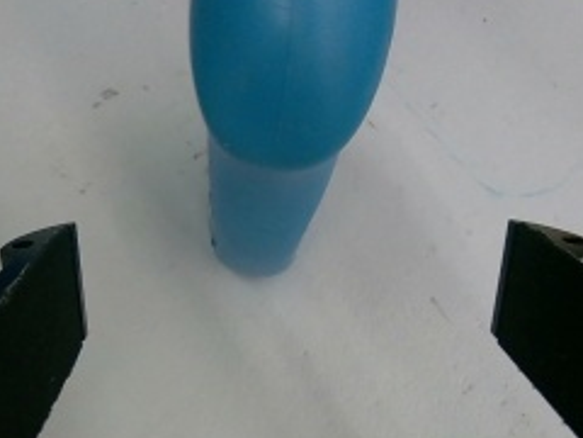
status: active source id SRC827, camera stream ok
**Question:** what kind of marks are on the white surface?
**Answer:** it has small dark specks and scuffs, plus a faint curved bluish line on the right.

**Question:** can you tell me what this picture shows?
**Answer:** a blue rounded object with a paler blue tapered end on a scuffed white surface, with two black gripper fingers at the left and right edges.

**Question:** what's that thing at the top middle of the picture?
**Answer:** it's a smooth, rounded blue object that narrows to a lighter blue end, maybe a handle or a bottle.

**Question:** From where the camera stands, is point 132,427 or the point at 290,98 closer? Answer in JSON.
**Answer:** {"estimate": "point at 290,98"}

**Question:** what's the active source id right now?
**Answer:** it's SRC827

